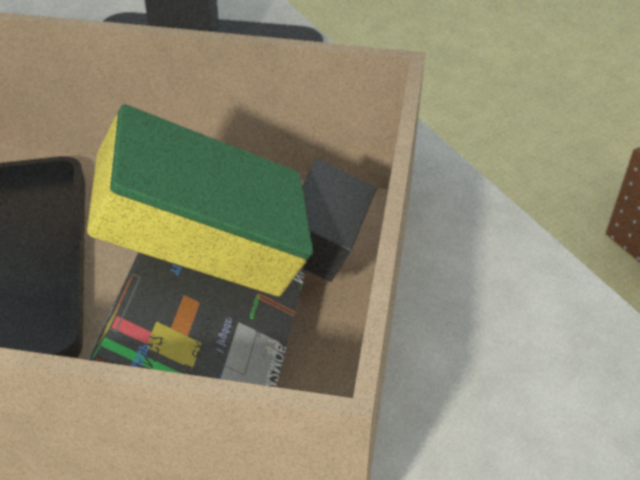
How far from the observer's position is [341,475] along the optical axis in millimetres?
391

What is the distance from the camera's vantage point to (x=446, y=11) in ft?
9.058

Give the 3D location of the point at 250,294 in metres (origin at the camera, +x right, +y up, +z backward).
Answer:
(-0.041, -0.032, -0.500)

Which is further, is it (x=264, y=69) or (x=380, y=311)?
(x=264, y=69)

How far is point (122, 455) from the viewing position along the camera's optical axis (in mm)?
413

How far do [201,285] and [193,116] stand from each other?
0.623 ft

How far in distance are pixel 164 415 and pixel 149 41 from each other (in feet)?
1.009

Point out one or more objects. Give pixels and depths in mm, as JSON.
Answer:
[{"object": "block", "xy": [333, 216], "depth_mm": 503}]

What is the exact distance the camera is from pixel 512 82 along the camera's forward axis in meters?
2.458

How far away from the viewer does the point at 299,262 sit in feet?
1.463

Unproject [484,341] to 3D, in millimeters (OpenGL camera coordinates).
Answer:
(106, -66, -542)

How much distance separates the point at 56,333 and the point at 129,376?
18.5 centimetres

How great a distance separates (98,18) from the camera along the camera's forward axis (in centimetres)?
84.0

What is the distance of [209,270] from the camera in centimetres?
44.2

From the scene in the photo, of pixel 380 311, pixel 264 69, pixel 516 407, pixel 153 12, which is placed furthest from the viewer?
pixel 153 12

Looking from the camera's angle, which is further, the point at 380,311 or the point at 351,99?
the point at 351,99

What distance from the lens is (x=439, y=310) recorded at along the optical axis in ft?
1.842

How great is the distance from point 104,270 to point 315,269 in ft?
0.518
